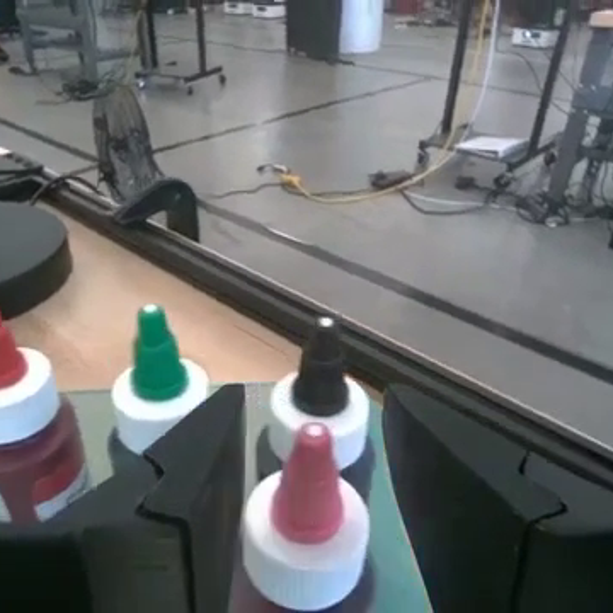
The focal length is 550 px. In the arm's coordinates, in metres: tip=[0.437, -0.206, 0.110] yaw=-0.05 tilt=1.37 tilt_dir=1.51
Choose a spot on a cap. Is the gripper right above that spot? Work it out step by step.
Cap: at (309, 462)
Where the gripper would land: (312, 432)
Offset right in the image ≈ -0.001 m
Offset up in the image ≈ -0.005 m
Image right, in the arm's axes = (cos(yaw), sin(yaw)) = (cos(-0.05), sin(-0.05)) = (0.999, -0.050)
Image up, in the arm's axes = (-sin(yaw), cos(yaw)) = (0.050, 0.999)
Move = offset right × image right + offset up × image up = -0.001 × (0.999, -0.050) + (-0.005) × (0.050, 0.999) = (-0.001, -0.005) m
Goal = tip + move = (0.437, -0.206) + (-0.001, -0.005) = (0.436, -0.211) m
Distance to move = √((-0.001)² + (-0.005)²) = 0.005 m
Lined up (within 0.02 m)? 0.005 < 0.02, so yes
